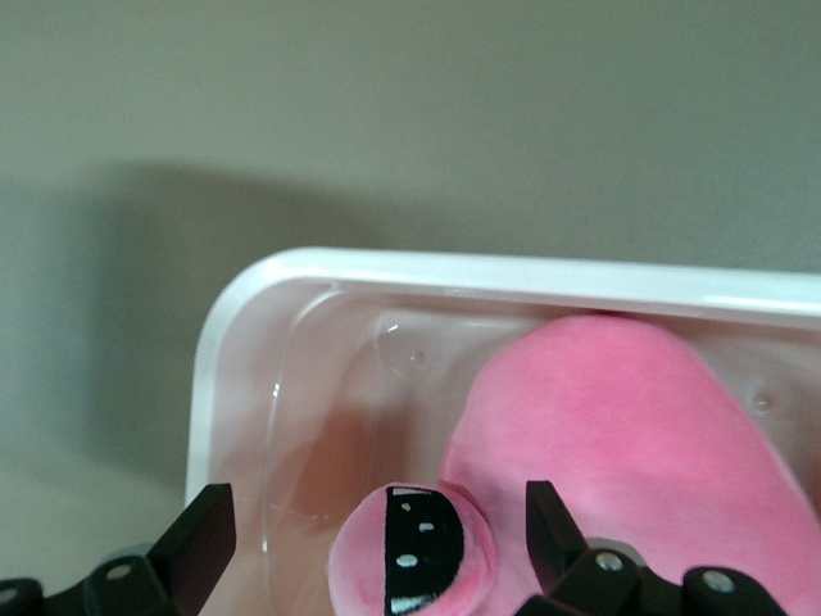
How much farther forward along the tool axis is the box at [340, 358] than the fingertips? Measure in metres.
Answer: 0.157 metres
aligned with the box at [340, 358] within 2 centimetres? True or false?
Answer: false
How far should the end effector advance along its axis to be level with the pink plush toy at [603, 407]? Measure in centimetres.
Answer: 3.7 centimetres
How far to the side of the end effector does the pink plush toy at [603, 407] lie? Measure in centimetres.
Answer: right 8.7 centimetres
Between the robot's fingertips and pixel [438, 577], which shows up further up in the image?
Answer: the robot's fingertips
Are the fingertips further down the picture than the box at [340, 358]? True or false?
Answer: true
